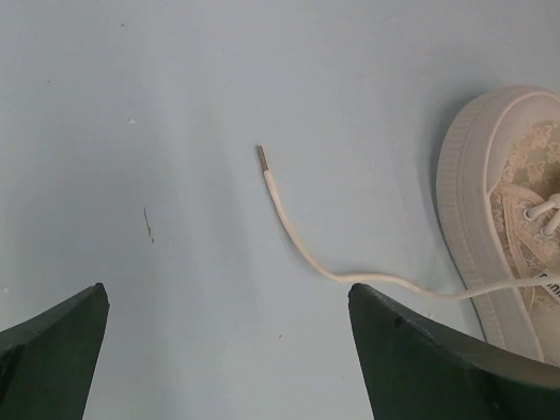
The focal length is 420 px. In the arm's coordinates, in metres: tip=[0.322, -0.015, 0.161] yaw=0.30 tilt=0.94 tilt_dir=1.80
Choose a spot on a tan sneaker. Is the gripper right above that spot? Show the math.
Tan sneaker: at (503, 160)
Going straight down, the gripper lands at: (209, 277)
Gap right in the image: about 0.192 m
Gap up in the image: about 0.076 m
Image right, in the arm's axes = (cos(yaw), sin(yaw)) = (cos(0.30), sin(0.30)) = (0.955, 0.296)
Image up, in the arm's axes = (-sin(yaw), cos(yaw)) = (-0.296, 0.955)
Move = gap right * image right + gap up * image up = 0.192 * (0.955, 0.296) + 0.076 * (-0.296, 0.955) = (0.161, 0.129) m
Goal = tip + move = (0.322, -0.015) + (0.161, 0.129) = (0.483, 0.114) m
Distance to move = sqrt(0.161^2 + 0.129^2) = 0.206 m
Lined up (within 0.02 m)? 0.206 >= 0.02, so no
